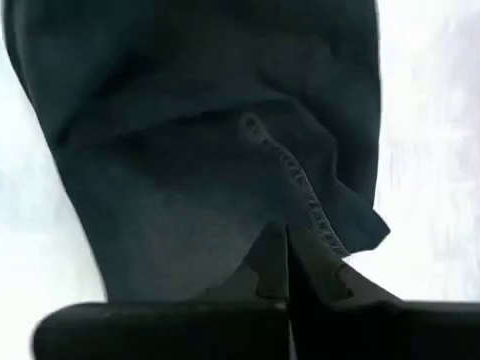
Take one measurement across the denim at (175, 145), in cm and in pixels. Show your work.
Actual size: about 27.9 cm
Endpoints: (52, 152), (378, 134)
Apparent size = sqrt((378 - 52)^2 + (152 - 134)^2) = 326 px
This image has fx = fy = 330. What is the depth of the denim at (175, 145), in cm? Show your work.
Depth = focal length * actual size / apparent size = 330 * 27.9 / 326 = 28.2 cm
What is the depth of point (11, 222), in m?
0.267
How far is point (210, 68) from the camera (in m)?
0.278
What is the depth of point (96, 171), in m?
0.260
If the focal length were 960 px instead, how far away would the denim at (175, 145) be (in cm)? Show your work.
Depth = focal length * actual size / apparent size = 960 * 27.9 / 326 = 82.2 cm
